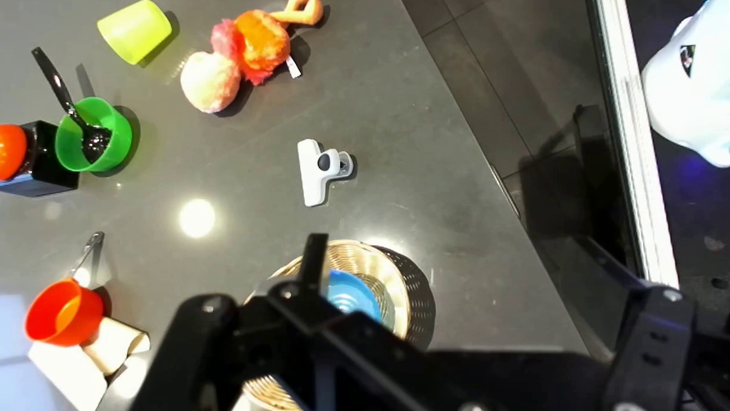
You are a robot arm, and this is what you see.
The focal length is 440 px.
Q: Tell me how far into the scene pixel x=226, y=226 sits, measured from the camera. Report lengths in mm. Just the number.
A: 612
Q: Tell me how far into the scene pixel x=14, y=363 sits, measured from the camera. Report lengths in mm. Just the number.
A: 688
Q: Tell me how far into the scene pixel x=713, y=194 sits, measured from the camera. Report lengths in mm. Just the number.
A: 501
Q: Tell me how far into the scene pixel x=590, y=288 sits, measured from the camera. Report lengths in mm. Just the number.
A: 142
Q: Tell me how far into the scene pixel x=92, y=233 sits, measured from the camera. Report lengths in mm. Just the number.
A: 689
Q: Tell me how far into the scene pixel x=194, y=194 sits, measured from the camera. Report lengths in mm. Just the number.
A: 641
